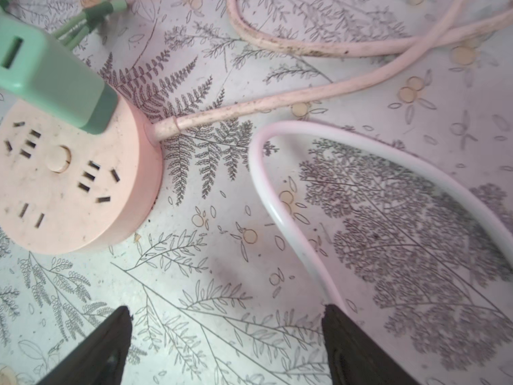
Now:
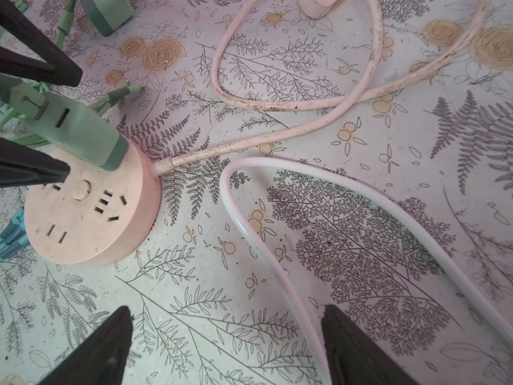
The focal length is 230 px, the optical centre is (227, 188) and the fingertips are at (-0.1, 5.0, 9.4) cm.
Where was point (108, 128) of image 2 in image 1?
[88, 72]
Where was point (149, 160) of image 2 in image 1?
[146, 120]
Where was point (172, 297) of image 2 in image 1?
[180, 291]
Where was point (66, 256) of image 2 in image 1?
[46, 244]
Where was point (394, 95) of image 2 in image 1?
[483, 39]
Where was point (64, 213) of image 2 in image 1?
[39, 189]
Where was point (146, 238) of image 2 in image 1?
[146, 220]
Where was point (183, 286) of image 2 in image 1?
[193, 279]
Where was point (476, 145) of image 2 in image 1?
out of view
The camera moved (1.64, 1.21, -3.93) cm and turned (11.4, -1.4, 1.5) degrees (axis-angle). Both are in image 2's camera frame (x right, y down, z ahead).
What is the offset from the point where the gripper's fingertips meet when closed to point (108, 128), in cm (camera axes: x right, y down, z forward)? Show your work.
Match in image 1: (88, 72)
Lens distortion: small
Without the rotation = (88, 72) rotated by (-11.4, 1.4, -1.5) degrees = (103, 129)
Shift in x = 103 − 108 = -5 px, too small to triangulate
Estimated depth ≈ 15.6 cm
Right of the camera ≈ -8.1 cm
Down from the camera ≈ -3.8 cm
Offset = (right, down, depth) − fingertips = (-8.1, -3.8, 15.6) − (-0.1, 5.0, 9.4) = (-8.0, -8.8, 6.2) cm
Would the fingertips close on that exact spot? no
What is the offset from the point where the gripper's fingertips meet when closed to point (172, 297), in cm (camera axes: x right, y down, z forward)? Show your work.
Match in image 1: (180, 291)
Lens distortion: small
Without the rotation = (180, 291) rotated by (-11.4, 1.4, -1.5) degrees = (184, 353)
Shift in y = 353 − 297 = 56 px
Pixels from centre = 353 − 188 = 165 px
Depth = (focal length × move down − pixels from centre × move ahead) / shift = (230 × 1.21 − 165 × (-3.93)) / 56 = (278.3 − (-648.45)) / 56 = 926.75 / 56 = 16.5 cm
Right of the camera ≈ -4.0 cm
Down from the camera ≈ 7.4 cm
Offset = (right, down, depth) − fingertips = (-4.0, 7.4, 16.5) − (-0.1, 5.0, 9.4) = (-3.9, 2.4, 7.1) cm
Would the fingertips close on that exact spot? no
